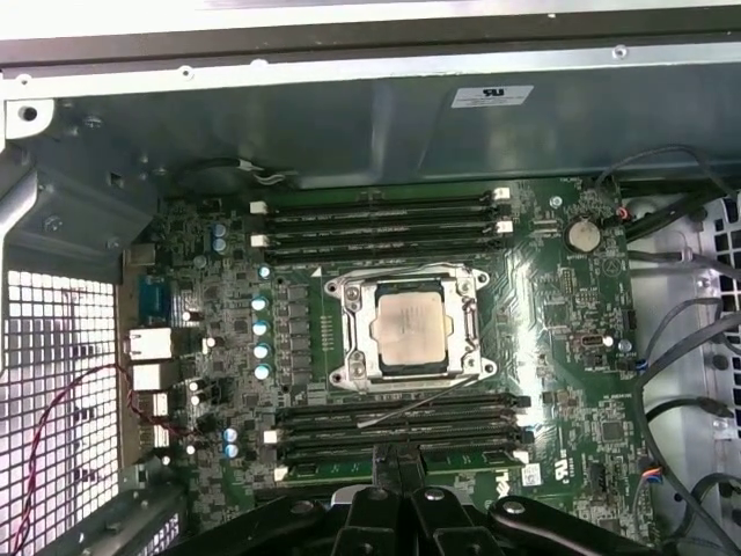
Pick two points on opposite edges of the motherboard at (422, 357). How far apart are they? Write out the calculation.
True size ≈ 28.4 cm
Edge pixels: (180, 357), (636, 357)
Size in pixels = 636 - 180 = 456 px
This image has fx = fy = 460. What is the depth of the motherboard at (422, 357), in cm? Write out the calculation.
Depth = focal length * true size / size in pixels = 460 * 28.4 / 456 = 28.6 cm
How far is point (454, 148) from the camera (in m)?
0.24
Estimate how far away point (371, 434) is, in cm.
27.6
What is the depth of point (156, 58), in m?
0.14
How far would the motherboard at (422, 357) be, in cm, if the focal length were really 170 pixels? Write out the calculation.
Depth = focal length * true size / size in pixels = 170 * 28.4 / 456 = 10.6 cm
